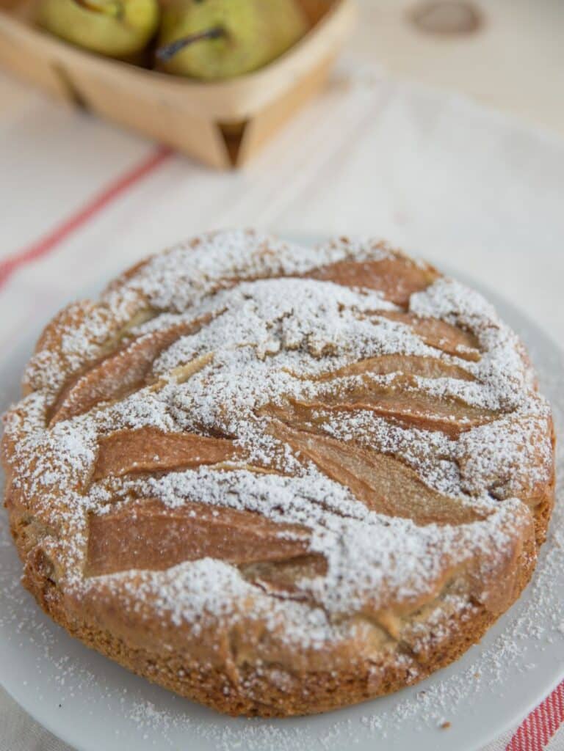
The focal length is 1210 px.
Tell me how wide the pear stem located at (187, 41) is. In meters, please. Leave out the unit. 0.004
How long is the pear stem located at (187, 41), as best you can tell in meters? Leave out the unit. 0.031
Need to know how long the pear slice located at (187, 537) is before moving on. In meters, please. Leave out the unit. 0.066
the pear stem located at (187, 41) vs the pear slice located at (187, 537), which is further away pear stem
